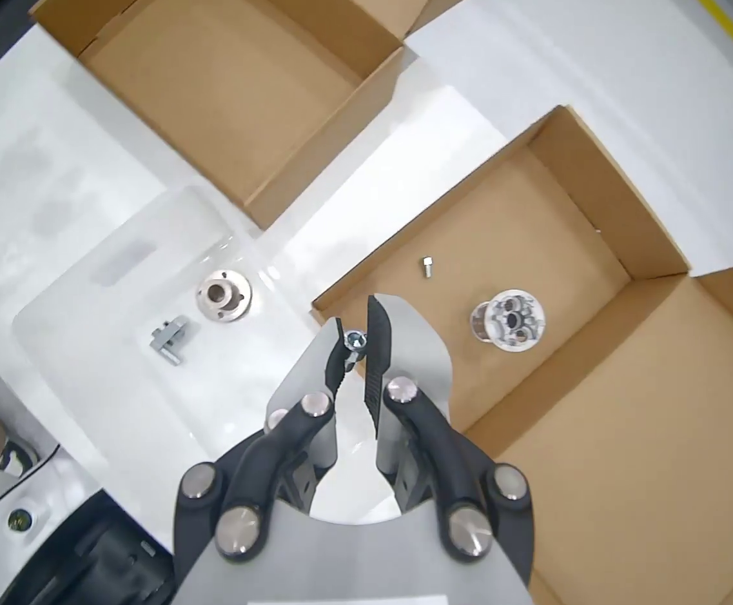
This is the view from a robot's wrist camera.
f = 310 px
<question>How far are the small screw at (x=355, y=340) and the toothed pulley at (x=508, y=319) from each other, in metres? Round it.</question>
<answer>Roughly 0.22 m in a straight line.</answer>
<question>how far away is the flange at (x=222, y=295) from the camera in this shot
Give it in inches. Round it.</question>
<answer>Roughly 13 in.</answer>
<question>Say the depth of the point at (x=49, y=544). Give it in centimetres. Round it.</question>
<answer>About 52 cm from the camera.</answer>
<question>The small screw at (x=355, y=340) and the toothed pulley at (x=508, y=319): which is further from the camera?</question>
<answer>I think the toothed pulley.</answer>
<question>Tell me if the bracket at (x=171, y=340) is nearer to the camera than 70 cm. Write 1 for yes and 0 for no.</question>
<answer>1</answer>
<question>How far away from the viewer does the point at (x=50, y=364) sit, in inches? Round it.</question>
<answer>The point at (x=50, y=364) sits about 13 in away.</answer>
